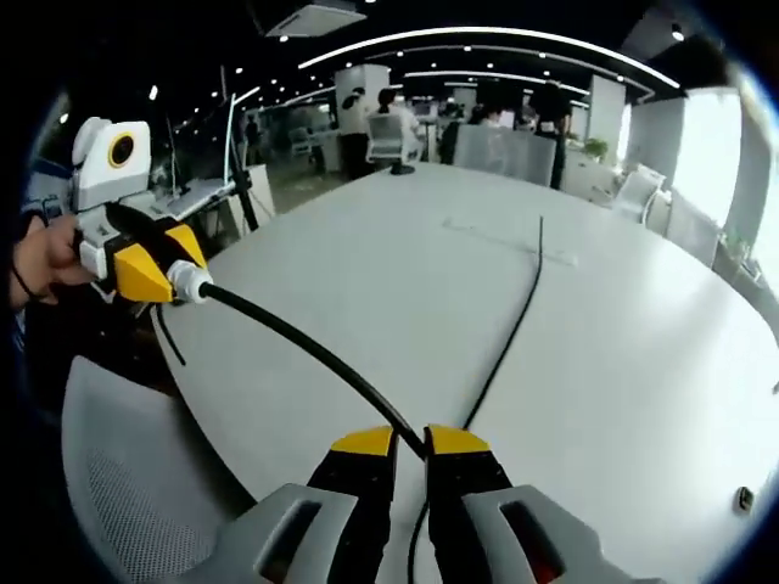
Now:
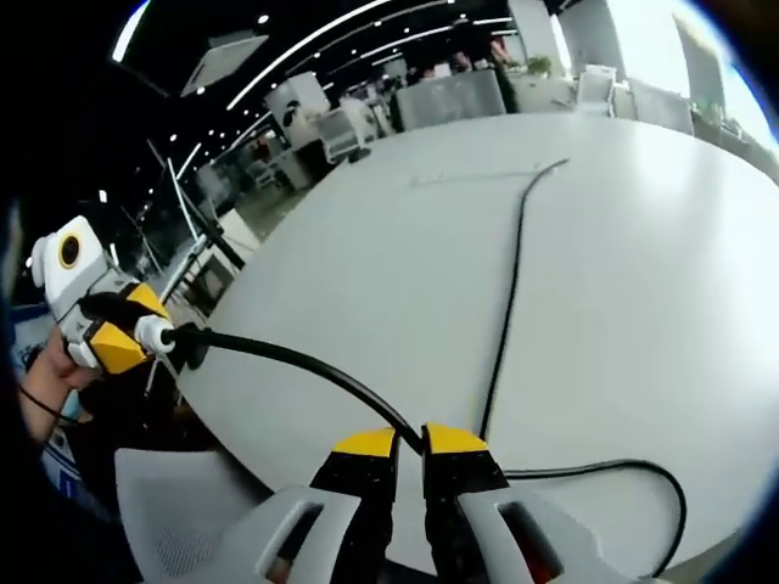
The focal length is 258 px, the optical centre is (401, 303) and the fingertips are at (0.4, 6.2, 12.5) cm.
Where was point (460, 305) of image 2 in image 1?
[455, 352]
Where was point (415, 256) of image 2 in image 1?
[426, 294]
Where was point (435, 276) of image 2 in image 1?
[438, 320]
